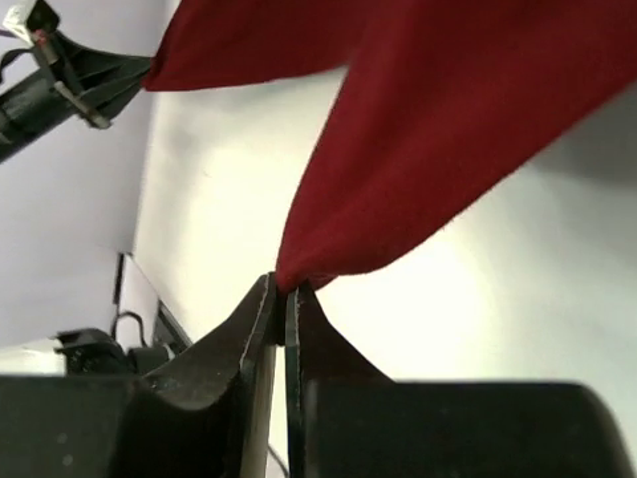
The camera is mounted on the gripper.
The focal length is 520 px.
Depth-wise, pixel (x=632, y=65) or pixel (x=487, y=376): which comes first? Pixel (x=632, y=65)
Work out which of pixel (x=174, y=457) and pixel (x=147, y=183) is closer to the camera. Pixel (x=174, y=457)
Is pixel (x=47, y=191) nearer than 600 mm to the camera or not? No
